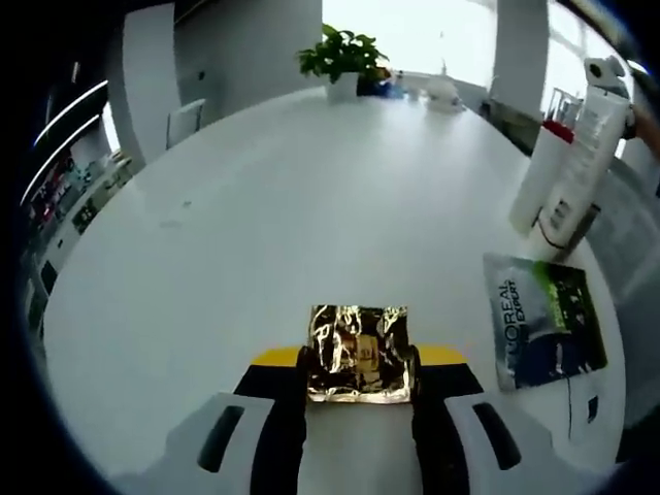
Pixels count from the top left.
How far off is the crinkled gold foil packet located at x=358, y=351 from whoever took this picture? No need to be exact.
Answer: Roughly 12 centimeters.
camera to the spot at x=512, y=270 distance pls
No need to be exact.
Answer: Its depth is about 16 centimeters.
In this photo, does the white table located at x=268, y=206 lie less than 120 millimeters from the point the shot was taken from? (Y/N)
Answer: N
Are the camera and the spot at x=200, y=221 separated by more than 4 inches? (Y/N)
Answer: Y
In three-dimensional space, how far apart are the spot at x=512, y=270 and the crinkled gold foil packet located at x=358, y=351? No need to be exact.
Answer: Around 15 centimeters, point to point.
